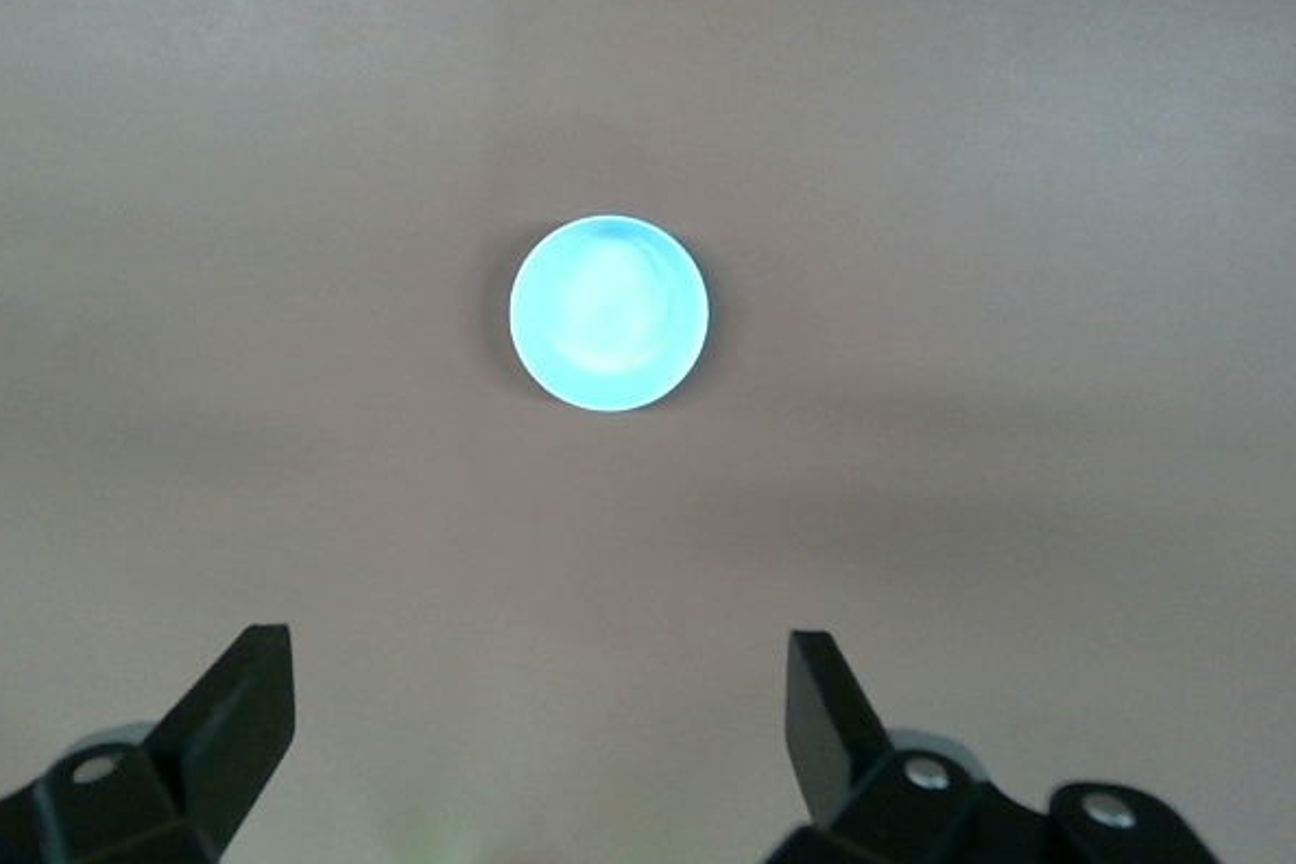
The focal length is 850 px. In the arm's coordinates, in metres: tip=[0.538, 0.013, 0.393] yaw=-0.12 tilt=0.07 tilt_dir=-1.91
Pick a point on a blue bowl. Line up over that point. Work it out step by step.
Blue bowl: pixel (609, 302)
Where the gripper would land: (589, 326)
Gap right in the image: about 0.014 m
Gap up in the image: about 0.017 m
Image right, in the arm's axes = (cos(yaw), sin(yaw)) = (cos(-0.12), sin(-0.12)) = (0.993, -0.120)
Image up, in the arm's axes = (-sin(yaw), cos(yaw)) = (0.120, 0.993)
Move = gap right * image right + gap up * image up = 0.014 * (0.993, -0.120) + 0.017 * (0.120, 0.993) = (0.016, 0.015) m
Goal = tip + move = (0.538, 0.013) + (0.016, 0.015) = (0.554, 0.028) m
Distance to move = sqrt(0.016^2 + 0.015^2) = 0.022 m
Lined up before moving (within 0.02 m)? 0.022 >= 0.02, so no
